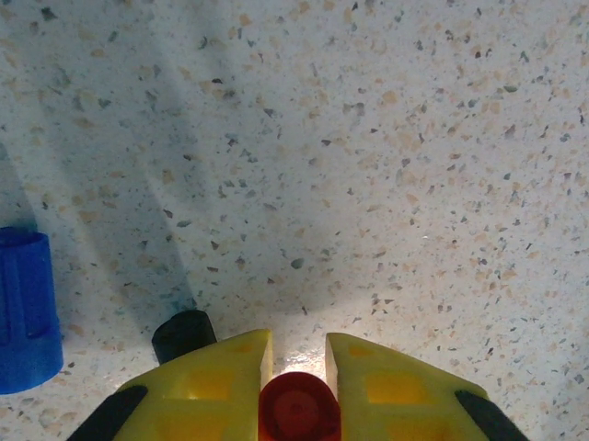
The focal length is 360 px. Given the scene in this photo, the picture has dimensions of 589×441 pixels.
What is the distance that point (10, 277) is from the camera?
75 mm

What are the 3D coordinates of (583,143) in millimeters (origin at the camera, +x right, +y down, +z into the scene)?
(89, -23, 108)

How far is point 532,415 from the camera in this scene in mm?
133

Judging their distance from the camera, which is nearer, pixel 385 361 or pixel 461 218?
pixel 385 361

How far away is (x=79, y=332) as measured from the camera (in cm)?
9.1

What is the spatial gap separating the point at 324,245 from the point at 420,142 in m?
0.038

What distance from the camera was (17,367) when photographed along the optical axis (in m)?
0.078

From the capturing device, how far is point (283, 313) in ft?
0.334

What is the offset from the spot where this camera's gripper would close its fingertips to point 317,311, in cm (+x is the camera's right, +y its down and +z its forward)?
(0.5, -0.8, 1.1)

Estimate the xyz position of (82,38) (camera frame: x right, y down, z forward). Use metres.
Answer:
(-0.045, -0.039, 0.076)

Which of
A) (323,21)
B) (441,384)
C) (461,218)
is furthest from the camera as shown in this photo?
(461,218)

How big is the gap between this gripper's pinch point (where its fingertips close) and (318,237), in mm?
30

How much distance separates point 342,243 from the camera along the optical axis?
3.94 inches

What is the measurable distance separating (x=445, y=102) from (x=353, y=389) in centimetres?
7.6

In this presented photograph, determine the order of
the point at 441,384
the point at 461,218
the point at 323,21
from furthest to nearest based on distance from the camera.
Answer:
the point at 461,218 → the point at 323,21 → the point at 441,384

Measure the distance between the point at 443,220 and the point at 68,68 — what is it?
0.102 m

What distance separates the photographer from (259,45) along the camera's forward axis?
8.3 centimetres

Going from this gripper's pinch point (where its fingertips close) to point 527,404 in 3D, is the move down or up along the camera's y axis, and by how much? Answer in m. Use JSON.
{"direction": "down", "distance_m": 0.034}

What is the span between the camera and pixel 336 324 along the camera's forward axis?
0.106 m

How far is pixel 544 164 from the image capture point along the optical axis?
0.352ft

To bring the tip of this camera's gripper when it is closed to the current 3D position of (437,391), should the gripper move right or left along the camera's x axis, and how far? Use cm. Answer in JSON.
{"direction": "right", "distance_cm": 2.3}

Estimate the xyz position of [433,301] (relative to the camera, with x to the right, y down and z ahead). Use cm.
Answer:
(4.3, 2.6, 11.1)

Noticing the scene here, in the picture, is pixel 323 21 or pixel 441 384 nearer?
pixel 441 384

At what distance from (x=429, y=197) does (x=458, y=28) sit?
0.147 ft

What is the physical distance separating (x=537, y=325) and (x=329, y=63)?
11.2 cm

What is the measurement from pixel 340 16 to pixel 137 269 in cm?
8.0
